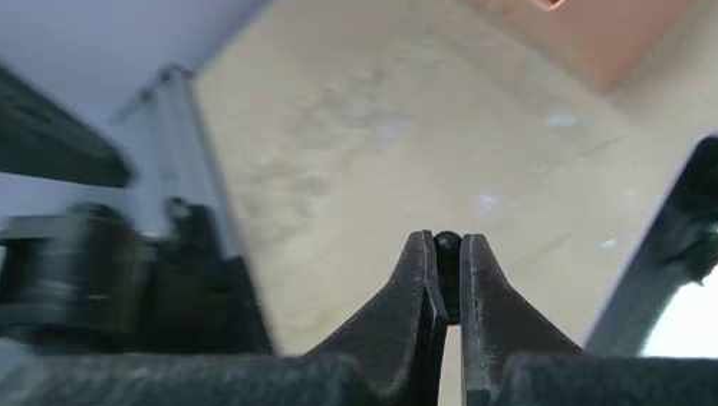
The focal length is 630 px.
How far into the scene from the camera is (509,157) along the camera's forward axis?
383 millimetres

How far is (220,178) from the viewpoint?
0.565 metres

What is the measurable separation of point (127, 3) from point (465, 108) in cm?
35.8

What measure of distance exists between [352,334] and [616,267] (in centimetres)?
26.9

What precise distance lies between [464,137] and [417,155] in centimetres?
3.8

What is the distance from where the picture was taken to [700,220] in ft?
0.941

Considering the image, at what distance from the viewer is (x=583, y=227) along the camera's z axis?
337 mm

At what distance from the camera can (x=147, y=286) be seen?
1.426 ft

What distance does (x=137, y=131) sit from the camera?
2.197 ft

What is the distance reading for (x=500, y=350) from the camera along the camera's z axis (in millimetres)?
77

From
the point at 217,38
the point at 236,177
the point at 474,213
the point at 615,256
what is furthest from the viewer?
the point at 217,38

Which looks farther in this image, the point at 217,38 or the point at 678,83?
the point at 217,38

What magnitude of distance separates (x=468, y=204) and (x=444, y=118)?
0.231ft

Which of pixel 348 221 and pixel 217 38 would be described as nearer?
pixel 348 221

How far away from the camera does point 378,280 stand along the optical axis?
418 mm

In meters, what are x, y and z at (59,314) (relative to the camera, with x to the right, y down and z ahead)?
(-0.164, 0.062, 0.377)

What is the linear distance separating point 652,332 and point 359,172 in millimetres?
238

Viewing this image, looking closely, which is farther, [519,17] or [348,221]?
[348,221]

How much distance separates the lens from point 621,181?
0.331 m

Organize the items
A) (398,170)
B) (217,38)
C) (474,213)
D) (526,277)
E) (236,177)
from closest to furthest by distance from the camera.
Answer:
(526,277) < (474,213) < (398,170) < (236,177) < (217,38)

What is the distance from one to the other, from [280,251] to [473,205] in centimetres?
16.5

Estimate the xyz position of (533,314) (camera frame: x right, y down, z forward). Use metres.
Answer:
(0.026, 0.017, 0.091)

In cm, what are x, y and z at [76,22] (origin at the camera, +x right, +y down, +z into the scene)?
(-25.1, -16.4, 60.0)
